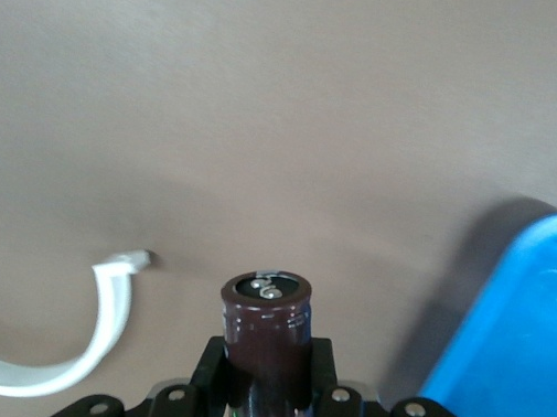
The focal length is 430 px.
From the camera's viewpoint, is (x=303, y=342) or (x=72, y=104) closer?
(x=303, y=342)

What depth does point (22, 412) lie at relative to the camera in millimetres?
338

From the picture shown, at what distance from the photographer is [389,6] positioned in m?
0.251

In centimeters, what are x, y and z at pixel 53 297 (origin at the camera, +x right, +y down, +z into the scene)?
(-16.3, 6.4, 31.4)

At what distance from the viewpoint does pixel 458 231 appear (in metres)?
0.275

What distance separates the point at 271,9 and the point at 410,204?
149mm

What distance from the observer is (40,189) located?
0.296 metres

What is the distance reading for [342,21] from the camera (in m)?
0.256

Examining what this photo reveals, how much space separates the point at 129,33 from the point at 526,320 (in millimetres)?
320

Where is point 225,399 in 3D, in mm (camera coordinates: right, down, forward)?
(-18, 67, 148)

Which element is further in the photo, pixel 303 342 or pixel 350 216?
pixel 350 216

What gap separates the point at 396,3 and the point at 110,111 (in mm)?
190

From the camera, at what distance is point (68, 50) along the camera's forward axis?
0.275 meters

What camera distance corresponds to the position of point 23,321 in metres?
0.320

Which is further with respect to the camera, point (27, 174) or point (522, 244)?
point (27, 174)

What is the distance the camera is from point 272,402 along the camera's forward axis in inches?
5.23

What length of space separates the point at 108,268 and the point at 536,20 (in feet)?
0.990

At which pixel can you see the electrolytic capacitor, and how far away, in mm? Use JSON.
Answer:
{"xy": [267, 370], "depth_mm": 131}
